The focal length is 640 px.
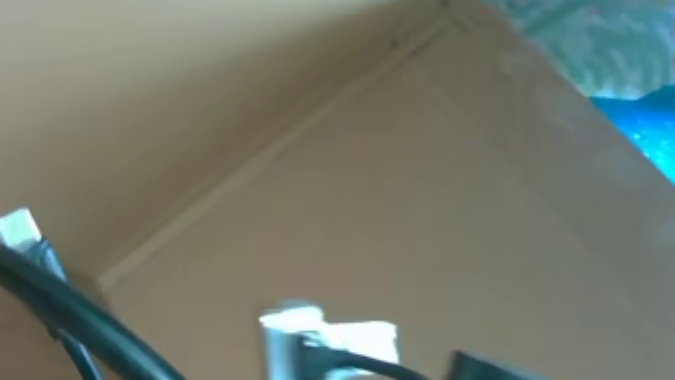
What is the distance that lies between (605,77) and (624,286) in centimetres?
179.0

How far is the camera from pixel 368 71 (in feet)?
3.366

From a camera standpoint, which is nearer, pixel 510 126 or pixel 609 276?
pixel 609 276

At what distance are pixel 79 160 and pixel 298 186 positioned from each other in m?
0.324

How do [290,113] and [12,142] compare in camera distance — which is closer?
[12,142]

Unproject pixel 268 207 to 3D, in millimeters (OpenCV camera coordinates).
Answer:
(-109, 30, 1024)

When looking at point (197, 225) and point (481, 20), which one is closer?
point (481, 20)

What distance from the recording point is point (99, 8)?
0.707m

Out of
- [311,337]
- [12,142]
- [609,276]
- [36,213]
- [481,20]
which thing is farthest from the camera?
[481,20]

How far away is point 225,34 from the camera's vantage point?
83.2 cm

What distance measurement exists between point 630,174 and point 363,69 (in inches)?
16.86

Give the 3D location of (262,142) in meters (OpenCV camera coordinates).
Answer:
(-0.119, -0.074, 1.037)

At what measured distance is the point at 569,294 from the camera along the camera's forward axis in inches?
32.85

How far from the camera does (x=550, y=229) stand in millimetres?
868

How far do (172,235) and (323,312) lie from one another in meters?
0.301

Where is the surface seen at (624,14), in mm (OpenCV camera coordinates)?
(1098, -666, 2454)

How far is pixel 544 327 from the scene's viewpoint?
2.735ft

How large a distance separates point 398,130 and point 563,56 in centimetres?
173.3

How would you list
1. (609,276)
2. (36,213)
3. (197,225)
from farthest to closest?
(197,225) → (36,213) → (609,276)

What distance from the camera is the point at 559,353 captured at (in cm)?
81.8

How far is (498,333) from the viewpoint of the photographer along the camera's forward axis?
0.852m

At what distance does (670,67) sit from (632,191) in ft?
5.800

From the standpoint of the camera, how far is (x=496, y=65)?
955 millimetres
